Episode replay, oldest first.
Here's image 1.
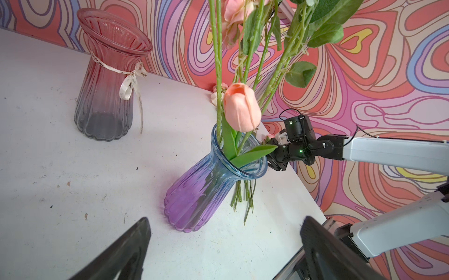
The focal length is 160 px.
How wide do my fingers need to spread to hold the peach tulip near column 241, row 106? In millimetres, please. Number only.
30

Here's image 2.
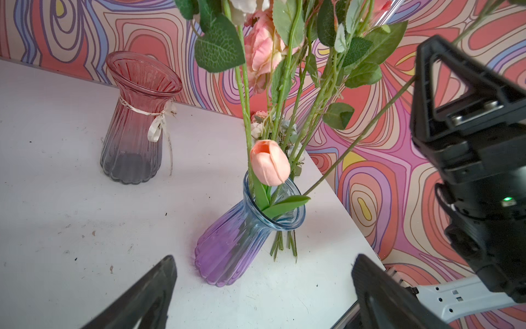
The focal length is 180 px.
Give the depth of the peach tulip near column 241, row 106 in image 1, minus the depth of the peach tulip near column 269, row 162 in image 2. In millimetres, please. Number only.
-32

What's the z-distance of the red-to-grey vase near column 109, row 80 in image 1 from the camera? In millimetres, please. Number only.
269

